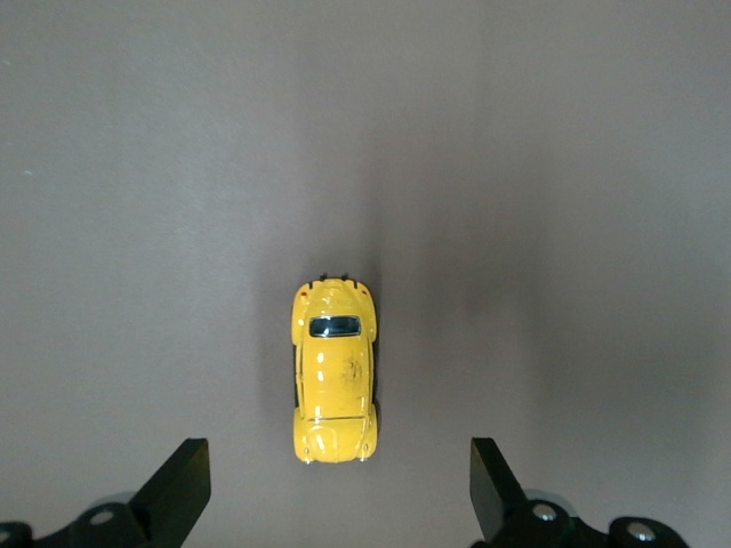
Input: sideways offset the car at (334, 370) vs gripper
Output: left 0.7 cm
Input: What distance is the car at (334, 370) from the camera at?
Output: 22.3 cm
